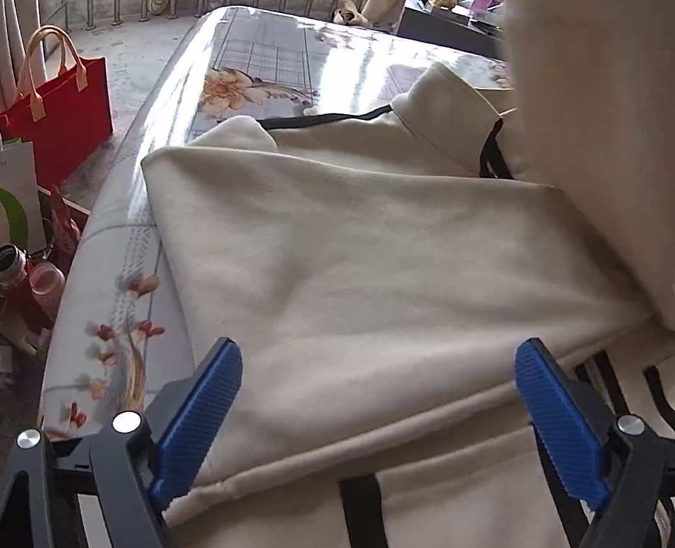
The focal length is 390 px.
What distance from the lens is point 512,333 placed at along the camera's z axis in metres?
0.194

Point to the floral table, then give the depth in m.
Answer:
[274,54], 0.377 m

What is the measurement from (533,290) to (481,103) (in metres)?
0.158

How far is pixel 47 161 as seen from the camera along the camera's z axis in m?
0.716

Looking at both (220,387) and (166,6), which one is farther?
(166,6)

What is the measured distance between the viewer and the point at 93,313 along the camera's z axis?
0.561ft

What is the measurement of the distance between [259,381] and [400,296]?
80 millimetres

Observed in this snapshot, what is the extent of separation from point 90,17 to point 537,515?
7.456 ft

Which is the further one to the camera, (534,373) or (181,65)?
(181,65)

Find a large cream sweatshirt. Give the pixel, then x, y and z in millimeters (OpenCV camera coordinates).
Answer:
[373, 261], at (19, -7, 202)

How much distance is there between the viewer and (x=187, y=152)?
211 mm

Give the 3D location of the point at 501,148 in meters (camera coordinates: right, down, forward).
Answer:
(0.148, -0.113, 0.314)

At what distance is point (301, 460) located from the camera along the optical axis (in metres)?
0.140

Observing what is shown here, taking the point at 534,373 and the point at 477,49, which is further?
the point at 477,49

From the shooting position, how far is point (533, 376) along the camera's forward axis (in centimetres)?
9.6

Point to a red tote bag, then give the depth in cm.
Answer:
[60,103], 68.1 cm

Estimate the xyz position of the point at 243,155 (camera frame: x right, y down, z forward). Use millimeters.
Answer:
(-58, -71, 222)

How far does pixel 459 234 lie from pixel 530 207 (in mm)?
77

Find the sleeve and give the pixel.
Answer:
[594, 59]

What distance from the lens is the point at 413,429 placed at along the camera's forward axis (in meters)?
0.159

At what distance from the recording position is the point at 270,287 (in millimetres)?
183
